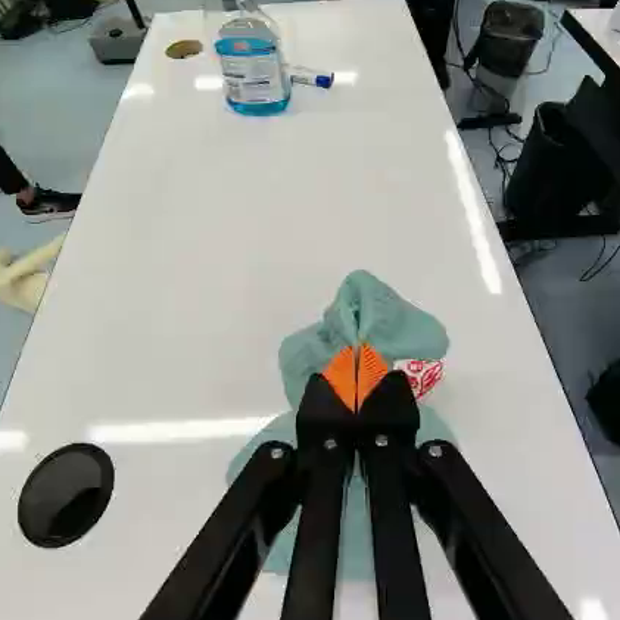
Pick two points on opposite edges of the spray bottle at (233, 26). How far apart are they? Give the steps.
Physical size ≈ 9.3 cm
Edge pixels: (209, 34), (268, 17)
Apparent size = √((268 − 209)² + (34 − 17)²) = 61 px
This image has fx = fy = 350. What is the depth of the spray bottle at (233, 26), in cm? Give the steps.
Distance = focal length × physical size / apparent size = 350 × 9.3 / 61 = 53.4 cm
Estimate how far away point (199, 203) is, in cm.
51.4
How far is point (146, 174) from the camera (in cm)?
54.6
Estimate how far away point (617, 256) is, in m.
1.411
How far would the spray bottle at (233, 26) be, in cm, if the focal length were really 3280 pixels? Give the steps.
Distance = focal length × physical size / apparent size = 3280 × 9.3 / 61 = 500.1 cm
